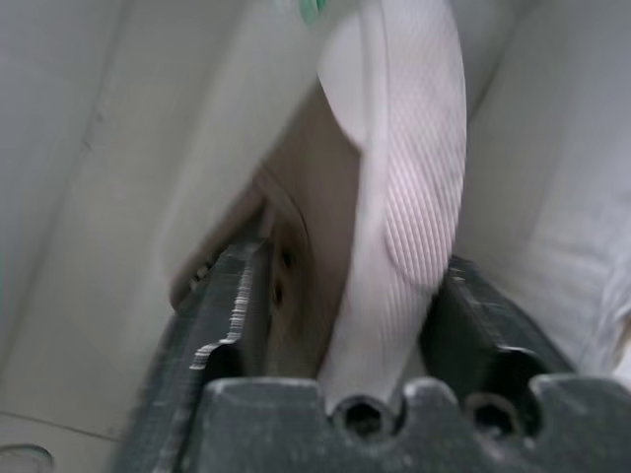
depth from camera for the grey canvas sneaker @ column 393, row 177
Measure in meters.
0.065
which one is more distant point column 245, row 252 or point column 416, row 239
point column 245, row 252
What distance separates point column 403, row 188 from the camera in meters?
0.065
Where along the depth axis is point column 421, row 256, counting from the camera in meters?
0.067
Could you estimate how far point column 235, row 286 is from the camera in meters?
0.071
Calculate the distance from point column 416, row 239 to the grey canvas sneaker @ column 393, row 177. Measure in meters.
0.011
please estimate depth for point column 319, row 336
Measure in meters.
0.079
